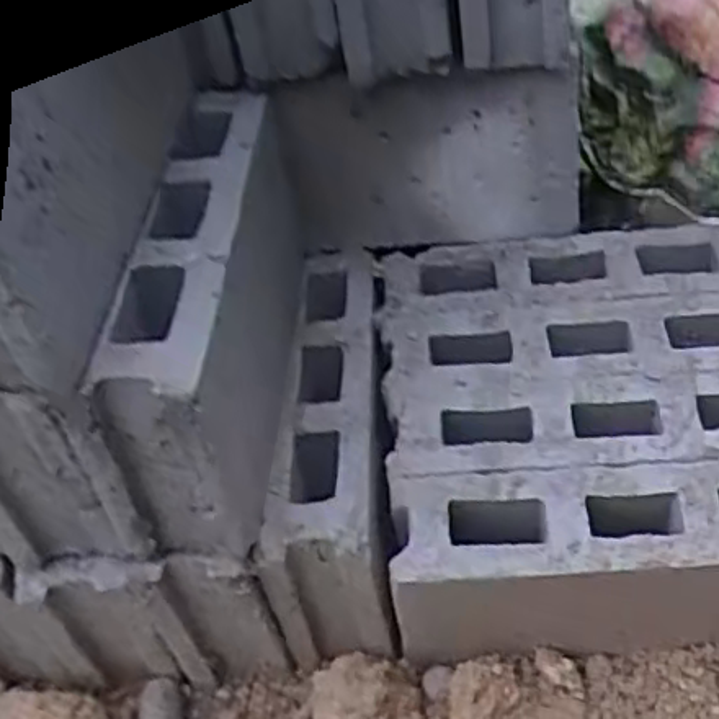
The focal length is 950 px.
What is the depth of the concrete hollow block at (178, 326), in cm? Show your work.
Endpoints: (246, 92), (163, 549)
Actual size ≈ 39.7 cm
Apparent size = √((246 - 163)² + (549 - 92)²) = 464 px
Distance = focal length × actual size / apparent size = 950 × 39.7 / 464 = 81.3 cm
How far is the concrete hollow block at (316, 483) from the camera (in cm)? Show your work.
Endpoints: (310, 258), (334, 656)
Actual size ≈ 39.5 cm
Apparent size = √((334 - 310)² + (656 - 258)²) = 399 px
Distance = focal length × actual size / apparent size = 950 × 39.5 / 399 = 94.0 cm
